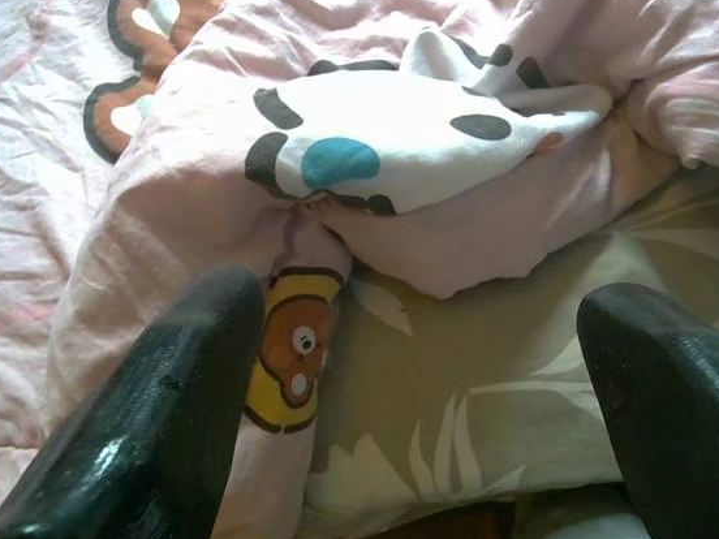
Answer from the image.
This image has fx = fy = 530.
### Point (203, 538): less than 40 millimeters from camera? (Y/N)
N.

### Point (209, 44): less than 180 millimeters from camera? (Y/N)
N.

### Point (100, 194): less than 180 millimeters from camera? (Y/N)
N.

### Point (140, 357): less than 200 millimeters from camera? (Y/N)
Y.

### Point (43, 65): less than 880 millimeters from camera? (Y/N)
Y.

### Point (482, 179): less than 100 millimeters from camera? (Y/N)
N.

